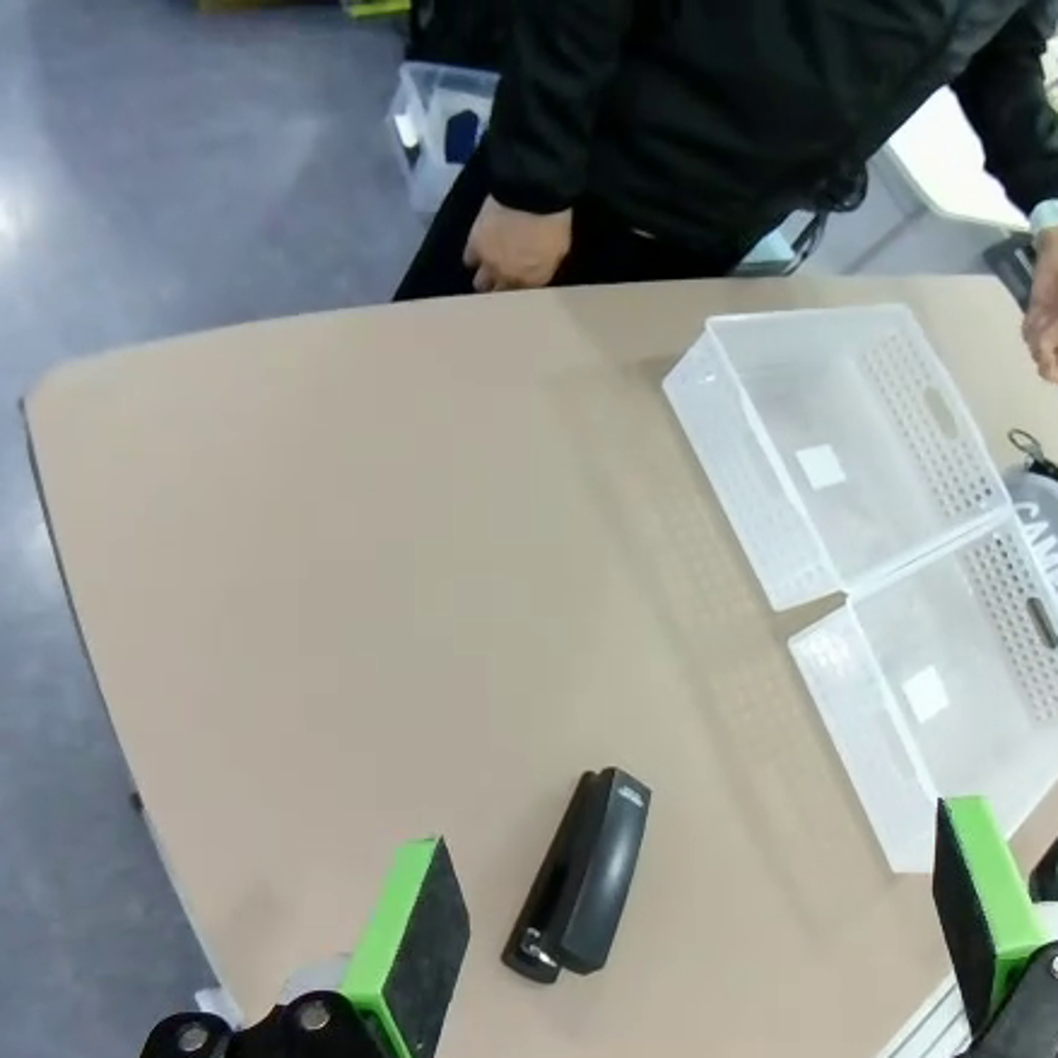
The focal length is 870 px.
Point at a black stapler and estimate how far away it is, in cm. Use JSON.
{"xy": [567, 926], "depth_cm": 40.0}
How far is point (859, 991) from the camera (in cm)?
54.7
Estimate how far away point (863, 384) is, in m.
0.793
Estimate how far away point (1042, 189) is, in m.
0.642
